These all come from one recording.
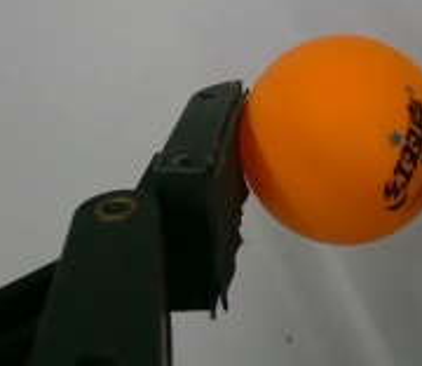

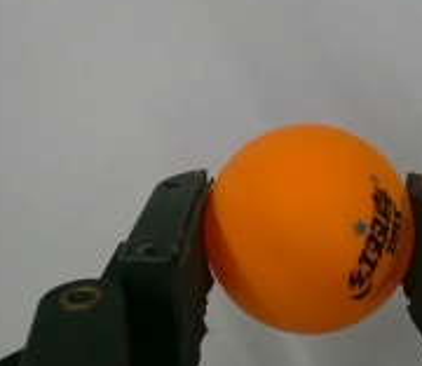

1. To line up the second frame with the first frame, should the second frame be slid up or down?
Up.
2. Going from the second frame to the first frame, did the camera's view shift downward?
Yes.
